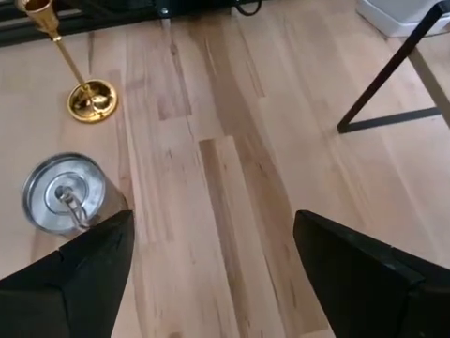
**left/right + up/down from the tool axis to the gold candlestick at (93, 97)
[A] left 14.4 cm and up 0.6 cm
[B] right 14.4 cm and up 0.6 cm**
[A]

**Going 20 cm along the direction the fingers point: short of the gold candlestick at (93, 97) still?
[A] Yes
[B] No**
[A]

